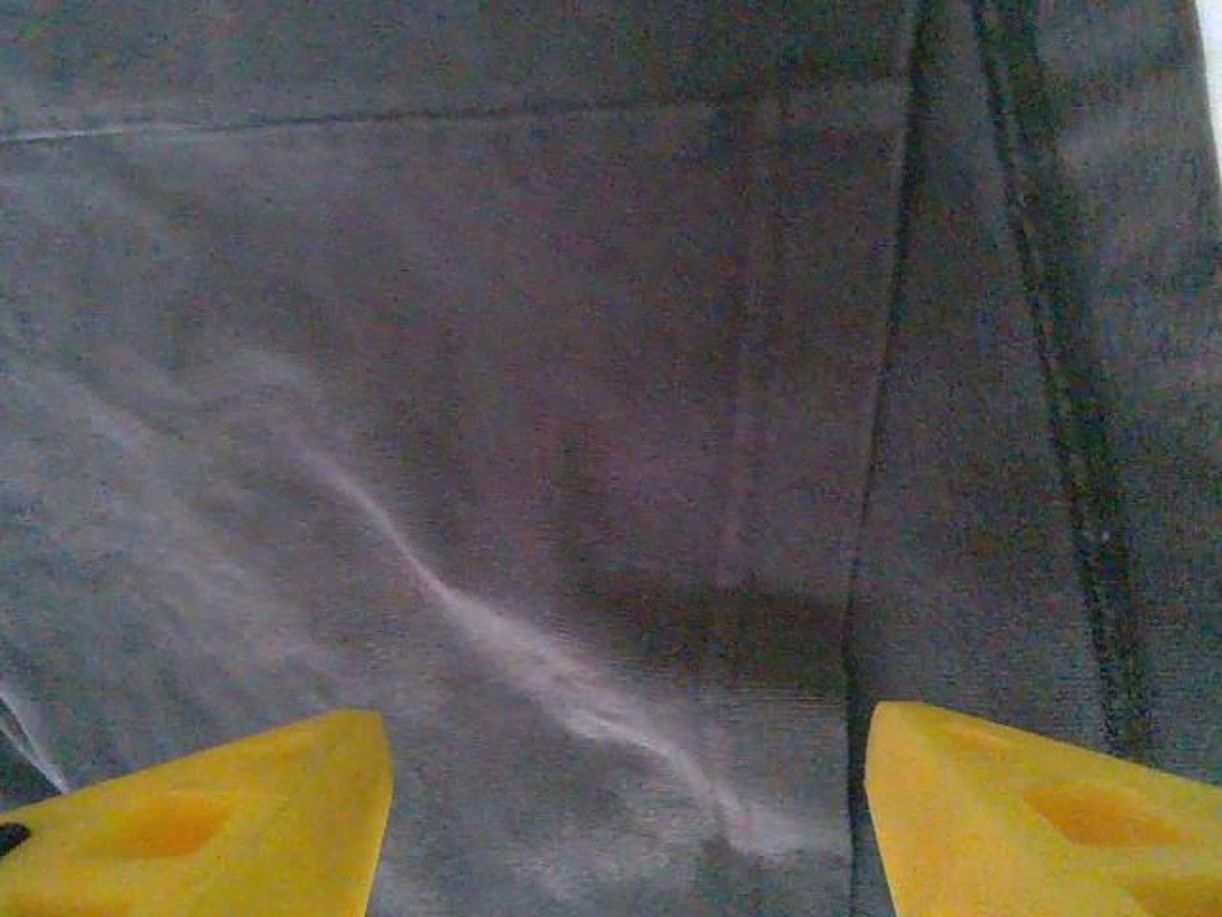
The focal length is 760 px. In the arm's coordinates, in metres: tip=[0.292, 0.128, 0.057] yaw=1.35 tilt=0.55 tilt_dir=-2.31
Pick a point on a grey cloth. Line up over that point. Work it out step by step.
Grey cloth: pixel (541, 383)
Where the gripper would land: (748, 612)
Error right in the image ≈ -0.041 m
Error up in the image ≈ 0.040 m
Image right, in the arm's axes = (cos(yaw), sin(yaw)) = (cos(1.35), sin(1.35)) = (0.219, 0.976)
Image up, in the arm's axes = (-sin(yaw), cos(yaw)) = (-0.976, 0.219)
Move = error right · image right + error up · image up = -0.041 · (0.219, 0.976) + 0.040 · (-0.976, 0.219) = (-0.048, -0.031) m
Goal = tip + move = (0.292, 0.128) + (-0.048, -0.031) = (0.244, 0.097) m
Distance to move = √((-0.048)² + (-0.031)²) = 0.057 m
Already lined up (within 0.02 m)? 0.057 ≥ 0.02, so no
